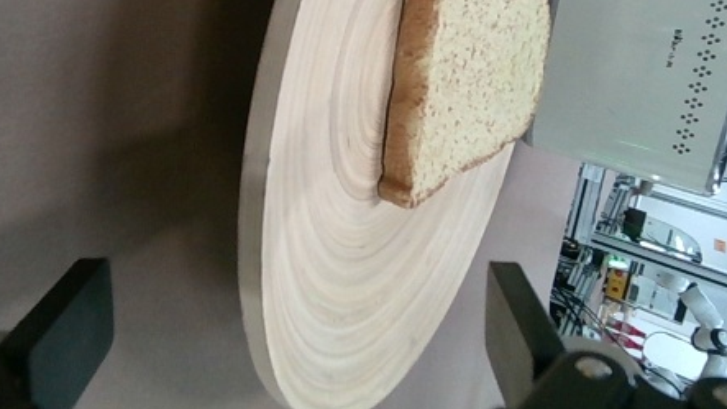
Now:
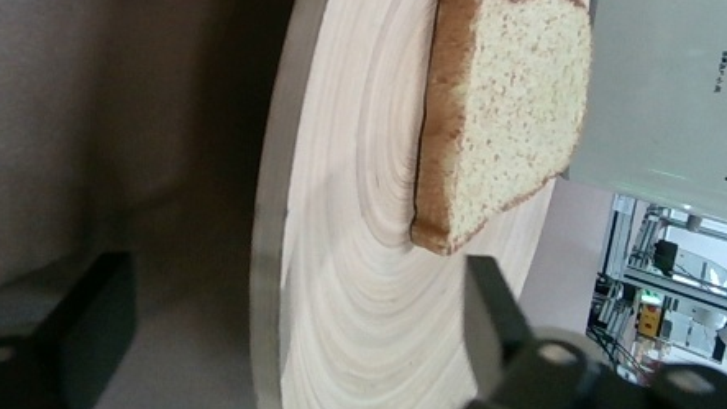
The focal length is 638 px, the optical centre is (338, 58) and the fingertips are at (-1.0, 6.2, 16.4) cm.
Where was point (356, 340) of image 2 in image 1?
[327, 278]
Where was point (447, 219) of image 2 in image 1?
[410, 176]
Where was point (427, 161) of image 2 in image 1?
[394, 125]
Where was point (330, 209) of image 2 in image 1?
[306, 163]
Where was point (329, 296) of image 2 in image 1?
[303, 236]
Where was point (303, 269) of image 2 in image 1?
[281, 210]
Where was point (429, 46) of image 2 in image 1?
[397, 23]
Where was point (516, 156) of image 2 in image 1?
[475, 123]
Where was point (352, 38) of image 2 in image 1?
[326, 18]
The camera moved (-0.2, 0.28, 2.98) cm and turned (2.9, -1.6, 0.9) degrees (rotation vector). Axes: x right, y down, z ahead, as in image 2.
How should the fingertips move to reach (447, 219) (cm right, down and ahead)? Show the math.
In image 1: (410, 176)
Lens distortion: small
Corrected for the turn = (410, 176) rotated by (-2.9, 1.6, -0.9) degrees = (431, 209)
Disparity in x = 431 - 447 = -16 px
Pixels from centre = 431 - 338 = 93 px
Depth = (focal length × move right - pixels from centre × move ahead) / disparity = (638 × (-0.2) - 93 × 2.98) / (-16) = (-127.6 - 277.14) / (-16) = -404.74 / (-16) = 25.3 cm
Right of the camera = (x - centre x) × depth / focal length = (447 - 338) × 25.3 / 638 = 4.3 cm
Down from the camera = (y - centre y) × depth / focal length = (219 - 58) × 25.3 / 638 = 6.4 cm
Offset = (right, down, depth) - fingertips = (4.3, 6.4, 25.3) - (-1.0, 6.2, 16.4) = (5.3, 0.2, 8.9) cm
If I closed now, would that point be between the fingertips? no
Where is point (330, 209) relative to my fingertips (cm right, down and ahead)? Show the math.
In image 1: (306, 163)
Lens distortion: small, but the parallax is too slight for a reliable depth
Depth by eye ≈ 19.8 cm
Right of the camera = (x - centre x) × depth / focal length = (330 - 338) × 19.8 / 638 = -0.2 cm
Down from the camera = (y - centre y) × depth / focal length = (209 - 58) × 19.8 / 638 = 4.7 cm
Offset = (right, down, depth) - fingertips = (-0.2, 4.7, 19.8) - (-1.0, 6.2, 16.4) = (0.8, -1.5, 3.4) cm
If I closed now, would that point be between the fingertips? no
